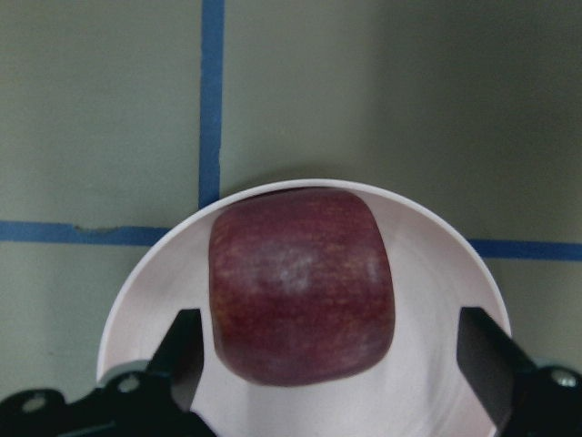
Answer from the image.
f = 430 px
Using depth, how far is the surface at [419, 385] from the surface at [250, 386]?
Approximately 3.6 inches.
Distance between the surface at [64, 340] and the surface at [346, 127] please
approx 7.0 inches
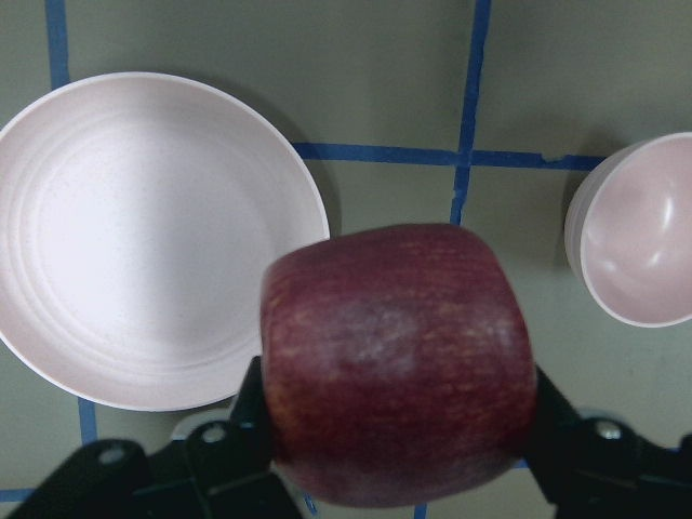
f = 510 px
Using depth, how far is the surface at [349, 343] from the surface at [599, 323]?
Approximately 13.2 inches.
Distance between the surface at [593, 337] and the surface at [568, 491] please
approx 13.5 inches
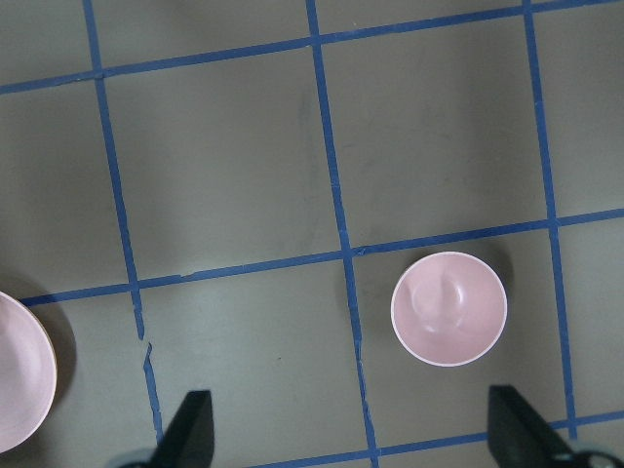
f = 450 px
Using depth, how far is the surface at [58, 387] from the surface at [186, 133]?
Approximately 12.8 inches.
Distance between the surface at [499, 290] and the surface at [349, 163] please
approx 8.2 inches
